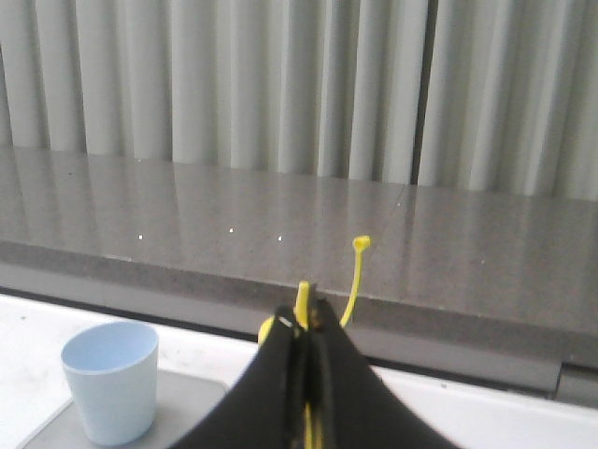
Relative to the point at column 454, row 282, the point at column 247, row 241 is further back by 5 inches.
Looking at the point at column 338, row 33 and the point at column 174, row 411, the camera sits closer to the point at column 174, row 411.
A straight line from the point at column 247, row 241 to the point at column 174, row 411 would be 12 inches long.
